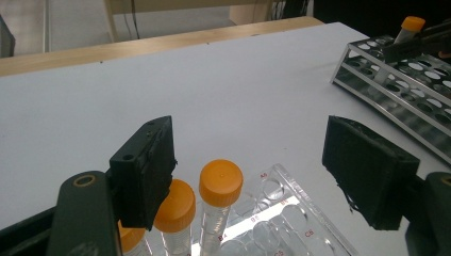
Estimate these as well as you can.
**Question:** Report the depth value at the orange cap located at 221,174. I need it in mm. Format: JSON
**Answer:** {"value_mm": 112}

**Question:** how wide is the orange cap located at 221,174, more than 34 millimetres? Format: JSON
**Answer:** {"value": false}

